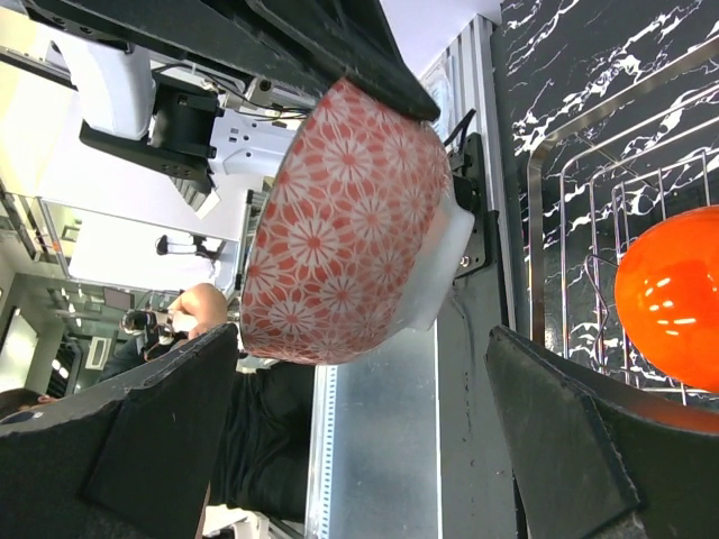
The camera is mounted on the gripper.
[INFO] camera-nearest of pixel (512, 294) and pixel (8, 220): pixel (512, 294)
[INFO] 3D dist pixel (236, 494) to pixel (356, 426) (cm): 51.5
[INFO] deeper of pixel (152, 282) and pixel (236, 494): pixel (152, 282)
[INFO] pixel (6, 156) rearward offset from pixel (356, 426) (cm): 273.1
